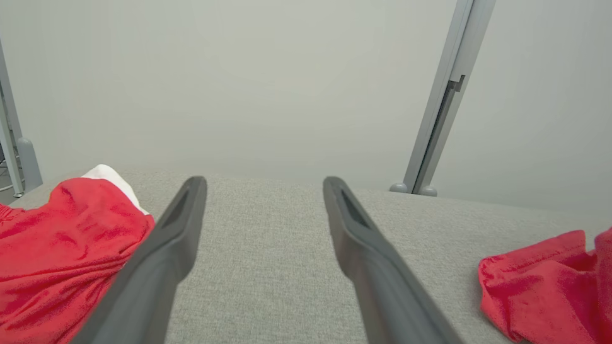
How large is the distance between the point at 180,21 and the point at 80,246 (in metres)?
0.54

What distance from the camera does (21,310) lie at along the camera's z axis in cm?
17.0

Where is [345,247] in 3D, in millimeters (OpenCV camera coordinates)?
(10, 20, 83)

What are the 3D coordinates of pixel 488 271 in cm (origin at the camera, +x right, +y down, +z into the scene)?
(15.8, 8.6, 28.4)

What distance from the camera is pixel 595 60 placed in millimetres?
643

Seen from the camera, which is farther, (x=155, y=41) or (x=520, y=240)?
(x=155, y=41)

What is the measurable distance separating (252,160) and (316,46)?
0.959 ft

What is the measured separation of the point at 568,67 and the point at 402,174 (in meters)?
0.38

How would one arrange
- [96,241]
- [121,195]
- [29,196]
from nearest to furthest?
[96,241] < [121,195] < [29,196]

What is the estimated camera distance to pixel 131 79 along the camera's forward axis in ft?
2.13

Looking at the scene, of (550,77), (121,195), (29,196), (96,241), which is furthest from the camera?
(550,77)

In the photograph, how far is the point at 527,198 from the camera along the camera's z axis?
0.78 meters

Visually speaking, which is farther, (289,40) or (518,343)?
(289,40)

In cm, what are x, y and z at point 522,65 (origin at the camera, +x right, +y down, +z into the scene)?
(43.2, -21.4, 64.7)

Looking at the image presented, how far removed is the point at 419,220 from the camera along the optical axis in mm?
390

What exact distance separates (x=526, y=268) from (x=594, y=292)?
0.162ft

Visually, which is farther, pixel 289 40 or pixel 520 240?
pixel 289 40

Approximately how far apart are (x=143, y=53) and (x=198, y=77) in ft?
0.42

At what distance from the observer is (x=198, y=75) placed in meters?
0.65

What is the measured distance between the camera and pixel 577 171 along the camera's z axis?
751mm

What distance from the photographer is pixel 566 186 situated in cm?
76.9

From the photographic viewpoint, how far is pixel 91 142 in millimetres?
718

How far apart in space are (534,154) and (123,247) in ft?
2.72
